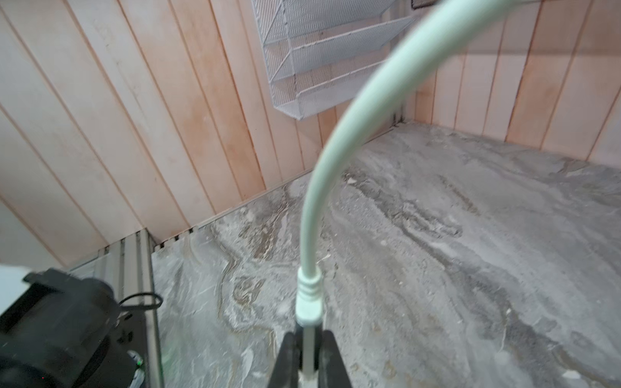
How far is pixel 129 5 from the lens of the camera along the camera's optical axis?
416 millimetres

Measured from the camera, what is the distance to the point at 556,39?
465 millimetres

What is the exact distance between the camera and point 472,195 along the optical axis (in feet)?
1.440

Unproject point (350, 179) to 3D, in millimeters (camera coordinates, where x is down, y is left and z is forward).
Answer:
(-29, -85, 550)

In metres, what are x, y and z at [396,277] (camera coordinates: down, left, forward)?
(0.104, -0.113, 0.340)

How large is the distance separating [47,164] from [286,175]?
0.462 metres

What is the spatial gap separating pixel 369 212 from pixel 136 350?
381 millimetres

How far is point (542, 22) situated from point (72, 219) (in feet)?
3.033

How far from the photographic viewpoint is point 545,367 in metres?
0.238

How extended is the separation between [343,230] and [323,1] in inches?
14.32

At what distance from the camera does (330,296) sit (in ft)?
1.101

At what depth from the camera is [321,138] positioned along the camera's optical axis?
0.705 m

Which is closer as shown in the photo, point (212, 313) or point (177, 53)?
point (212, 313)

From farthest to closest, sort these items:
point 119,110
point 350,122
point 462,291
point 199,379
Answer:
point 119,110 → point 462,291 → point 199,379 → point 350,122

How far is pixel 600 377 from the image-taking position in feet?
0.742

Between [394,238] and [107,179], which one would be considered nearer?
[394,238]

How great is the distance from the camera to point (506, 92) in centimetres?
55.3

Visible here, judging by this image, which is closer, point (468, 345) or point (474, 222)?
point (468, 345)

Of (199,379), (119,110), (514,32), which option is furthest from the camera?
(514,32)

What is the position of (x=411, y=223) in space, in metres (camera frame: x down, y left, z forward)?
(0.045, -0.161, 0.413)

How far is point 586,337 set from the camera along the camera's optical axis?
9.86 inches

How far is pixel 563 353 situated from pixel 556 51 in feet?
1.587

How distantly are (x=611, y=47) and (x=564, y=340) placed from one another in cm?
44.7
